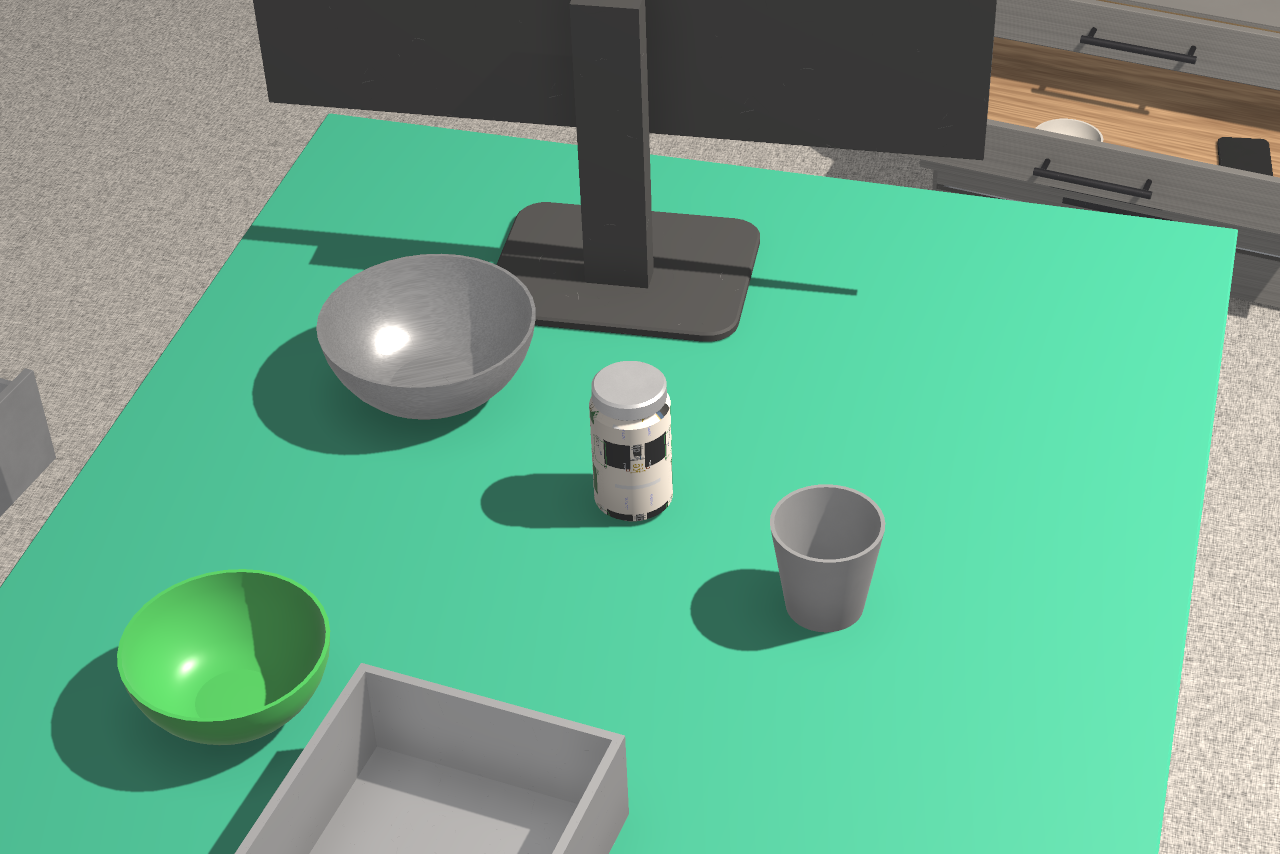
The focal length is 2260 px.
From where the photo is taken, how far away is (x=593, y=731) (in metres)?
1.455

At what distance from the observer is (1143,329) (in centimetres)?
188.0

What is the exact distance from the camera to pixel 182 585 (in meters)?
1.595

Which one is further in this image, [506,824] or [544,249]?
[544,249]

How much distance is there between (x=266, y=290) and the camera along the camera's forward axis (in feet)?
6.424

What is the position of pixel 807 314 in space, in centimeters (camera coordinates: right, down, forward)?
(14.1, -9.5, 190.9)

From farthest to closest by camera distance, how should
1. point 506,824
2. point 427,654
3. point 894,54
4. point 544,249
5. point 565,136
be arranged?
point 565,136, point 544,249, point 894,54, point 427,654, point 506,824

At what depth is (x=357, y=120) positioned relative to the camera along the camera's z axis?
2162 millimetres

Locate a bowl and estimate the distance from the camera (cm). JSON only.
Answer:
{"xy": [427, 333], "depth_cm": 188.4}

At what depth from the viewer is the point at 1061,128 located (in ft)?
10.116

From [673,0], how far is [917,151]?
0.760 ft

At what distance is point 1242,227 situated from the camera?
3.065 meters

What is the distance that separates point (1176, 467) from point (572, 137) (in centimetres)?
202.5

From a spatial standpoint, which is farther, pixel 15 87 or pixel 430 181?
pixel 15 87

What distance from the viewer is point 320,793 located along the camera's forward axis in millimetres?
1475

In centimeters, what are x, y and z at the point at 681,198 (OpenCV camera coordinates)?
(3.8, -20.7, 204.6)

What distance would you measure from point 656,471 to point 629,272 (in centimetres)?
28.6

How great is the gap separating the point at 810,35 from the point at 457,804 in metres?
0.667
